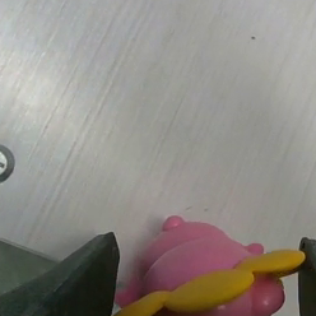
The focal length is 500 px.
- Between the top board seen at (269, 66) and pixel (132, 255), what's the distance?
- Approximately 8.6 centimetres.
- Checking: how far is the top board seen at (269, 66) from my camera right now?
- Approximately 18.7 centimetres.
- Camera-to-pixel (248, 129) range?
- Approximately 18.3 centimetres.
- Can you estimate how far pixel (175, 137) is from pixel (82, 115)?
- Approximately 3.2 centimetres.
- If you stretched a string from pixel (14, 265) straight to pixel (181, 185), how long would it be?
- Approximately 36.2 centimetres.
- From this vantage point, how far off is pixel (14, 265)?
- Approximately 49.3 centimetres.
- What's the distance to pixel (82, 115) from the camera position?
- Approximately 16.4 centimetres.
